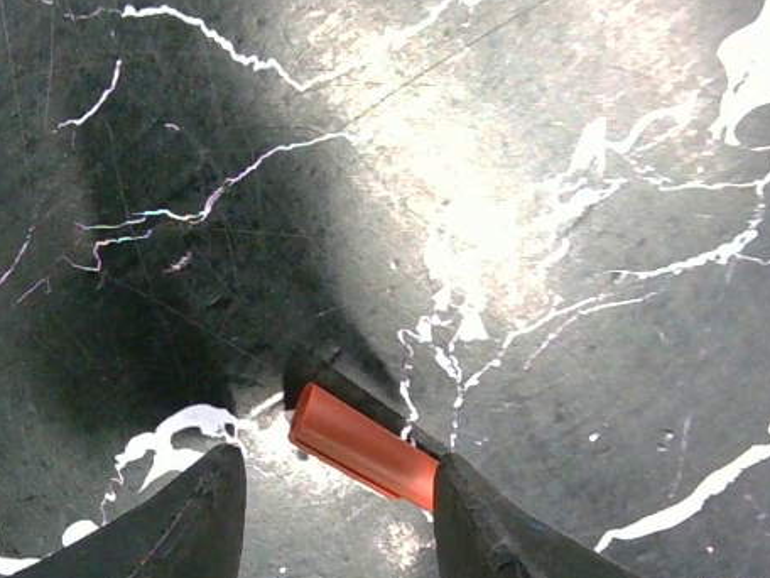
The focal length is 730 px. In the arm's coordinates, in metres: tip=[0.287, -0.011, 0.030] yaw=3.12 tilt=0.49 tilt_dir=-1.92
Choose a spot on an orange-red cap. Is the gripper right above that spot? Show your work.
Orange-red cap: at (336, 433)
Spot straight below the gripper: (329, 452)
Gap right in the image ~ 0.002 m
Gap up in the image ~ 0.005 m
Image right, in the arm's axes = (cos(yaw), sin(yaw)) = (cos(3.12), sin(3.12)) = (-1.000, 0.022)
Image up, in the arm's axes = (-sin(yaw), cos(yaw)) = (-0.022, -1.000)
Move = gap right * image right + gap up * image up = 0.002 * (-1.000, 0.022) + 0.005 * (-0.022, -1.000) = (-0.002, -0.005) m
Goal = tip + move = (0.287, -0.011) + (-0.002, -0.005) = (0.285, -0.016) m
Length of the move = sqrt((-0.002)**2 + (-0.005)**2) = 0.005 m
Lined up (within 0.02 m)? 0.005 < 0.02, so yes
